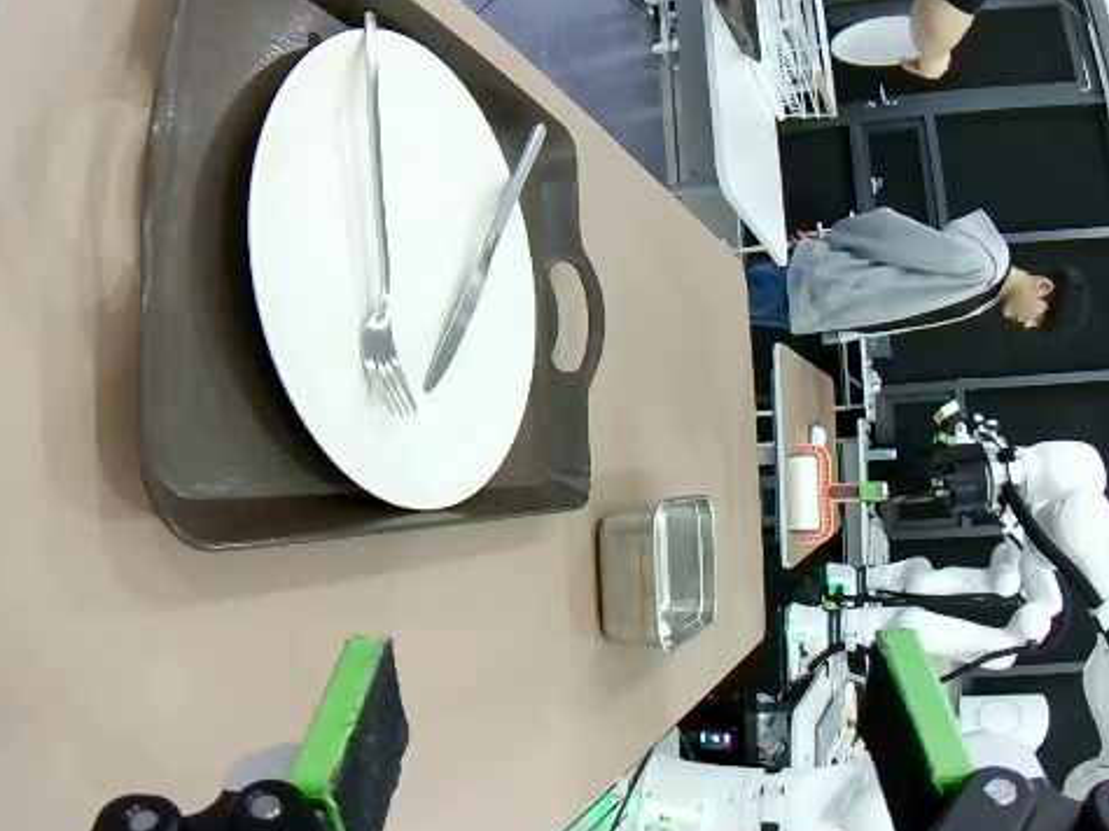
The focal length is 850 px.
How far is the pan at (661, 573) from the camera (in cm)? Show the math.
Real size ≈ 11.3 cm
Edge pixels: (654, 506), (659, 648)
Apparent size = √((659 − 654)² + (648 − 506)²) = 142 px
Distance from the camera = focal length × real size / apparent size = 850 × 11.3 / 142 = 67.6 cm
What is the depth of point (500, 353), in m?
0.520
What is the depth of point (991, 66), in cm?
396.9
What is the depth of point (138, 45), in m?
0.282
